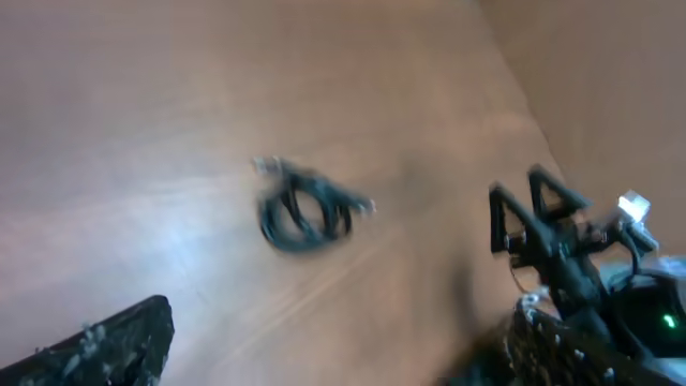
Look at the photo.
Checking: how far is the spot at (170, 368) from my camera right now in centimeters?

34.2 cm.

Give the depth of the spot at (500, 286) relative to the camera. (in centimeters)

63.2 cm.

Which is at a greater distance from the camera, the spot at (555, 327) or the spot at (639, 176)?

The spot at (639, 176).

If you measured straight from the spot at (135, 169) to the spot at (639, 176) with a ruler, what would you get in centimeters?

98.2 cm.

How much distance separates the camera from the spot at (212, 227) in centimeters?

40.9 cm.

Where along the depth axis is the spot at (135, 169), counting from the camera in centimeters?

38.8 cm.

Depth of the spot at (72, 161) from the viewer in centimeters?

35.9 cm.

